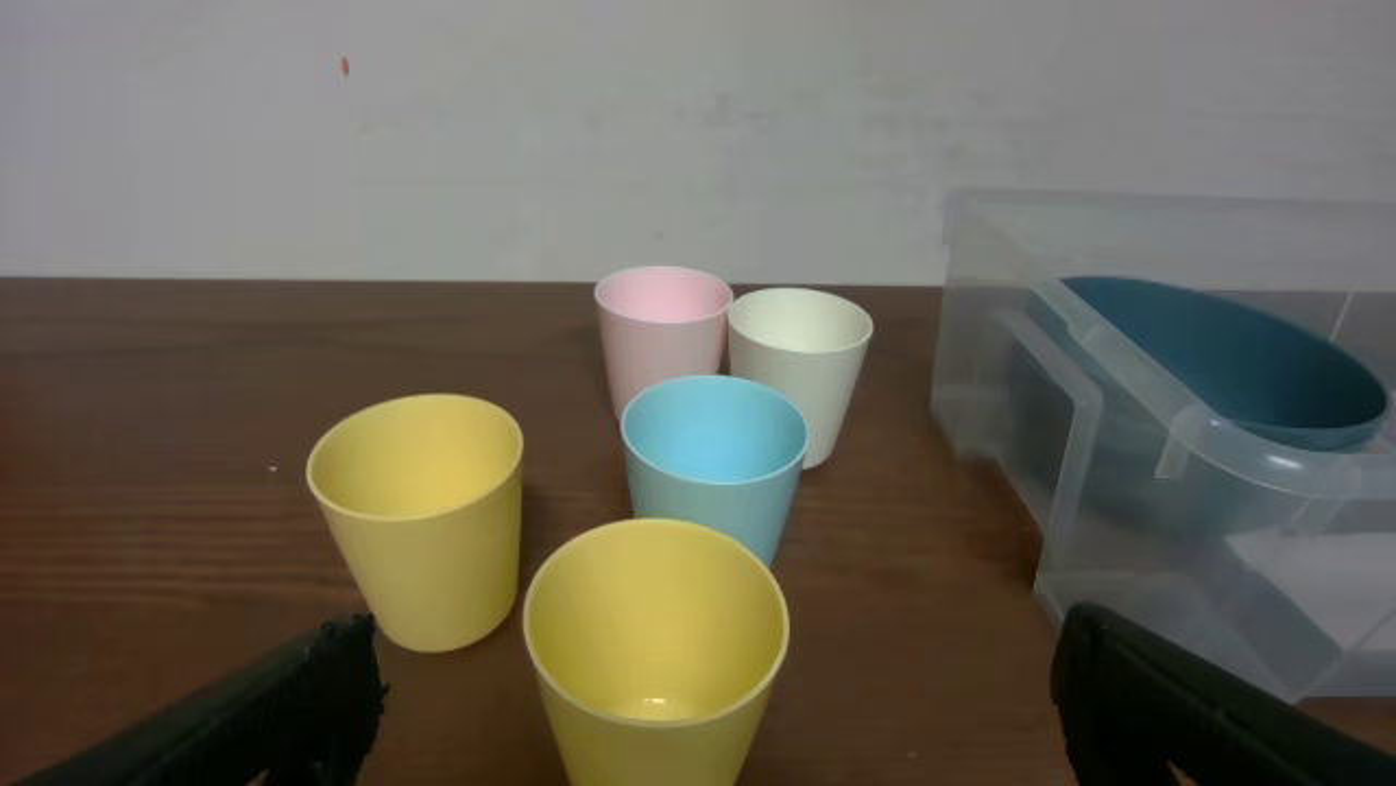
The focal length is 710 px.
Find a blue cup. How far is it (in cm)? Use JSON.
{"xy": [714, 433], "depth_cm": 32.2}
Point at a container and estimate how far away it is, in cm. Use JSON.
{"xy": [1213, 514], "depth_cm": 23.9}
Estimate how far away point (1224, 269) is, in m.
0.426
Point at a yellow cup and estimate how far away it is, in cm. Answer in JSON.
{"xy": [415, 470], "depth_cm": 29.3}
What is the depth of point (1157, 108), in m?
0.546
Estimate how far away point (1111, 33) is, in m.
0.515
